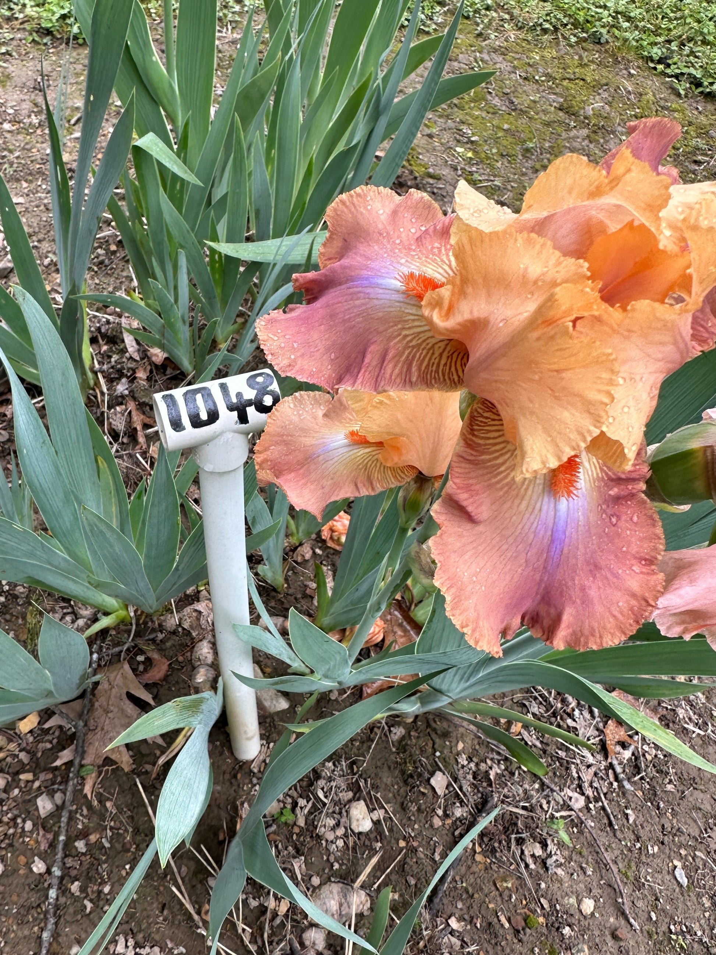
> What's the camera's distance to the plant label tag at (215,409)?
Estimated at 39.9 cm.
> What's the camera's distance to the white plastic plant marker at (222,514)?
Estimated at 45.8 cm.
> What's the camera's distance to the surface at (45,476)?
Estimated at 51.0 cm.
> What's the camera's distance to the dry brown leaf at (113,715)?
Estimated at 61.0 cm.
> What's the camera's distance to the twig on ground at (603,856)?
Estimated at 62.9 cm.
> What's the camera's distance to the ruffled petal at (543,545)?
Estimated at 32.9 cm.
